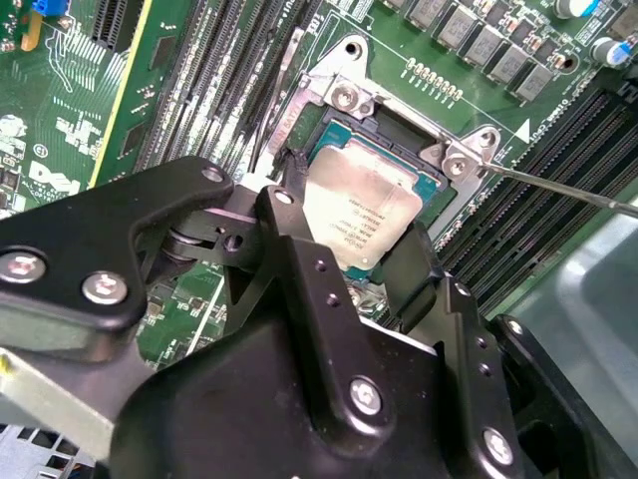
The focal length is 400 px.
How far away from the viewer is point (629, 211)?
3.61 inches

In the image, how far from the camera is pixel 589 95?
0.13 meters

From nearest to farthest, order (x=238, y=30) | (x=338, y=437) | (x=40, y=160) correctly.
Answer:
(x=338, y=437) → (x=238, y=30) → (x=40, y=160)

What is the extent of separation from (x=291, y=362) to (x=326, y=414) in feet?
0.04

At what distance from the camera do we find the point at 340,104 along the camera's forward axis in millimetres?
132

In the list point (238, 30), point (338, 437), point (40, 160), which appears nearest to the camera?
point (338, 437)

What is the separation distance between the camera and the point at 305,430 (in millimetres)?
62

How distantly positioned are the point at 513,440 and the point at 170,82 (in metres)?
0.14

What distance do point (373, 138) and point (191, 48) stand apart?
66 millimetres

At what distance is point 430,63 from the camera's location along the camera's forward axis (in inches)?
5.03

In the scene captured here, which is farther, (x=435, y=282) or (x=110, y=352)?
(x=435, y=282)

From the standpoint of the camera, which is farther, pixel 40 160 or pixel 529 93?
pixel 40 160

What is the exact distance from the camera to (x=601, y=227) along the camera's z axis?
0.16 metres

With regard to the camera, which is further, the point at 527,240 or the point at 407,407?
the point at 527,240

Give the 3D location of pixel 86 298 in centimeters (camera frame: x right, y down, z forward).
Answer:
(-3.6, 1.0, 6.1)

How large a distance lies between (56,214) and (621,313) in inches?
6.75

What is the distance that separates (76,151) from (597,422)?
0.605 ft

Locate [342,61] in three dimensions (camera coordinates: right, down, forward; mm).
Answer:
(8, -57, 127)

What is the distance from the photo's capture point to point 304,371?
0.07 meters

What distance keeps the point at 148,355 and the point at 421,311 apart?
15.1cm

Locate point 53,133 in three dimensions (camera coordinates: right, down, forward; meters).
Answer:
(-0.097, -0.038, 0.144)

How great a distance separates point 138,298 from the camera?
0.07 meters

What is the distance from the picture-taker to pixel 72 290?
61 mm
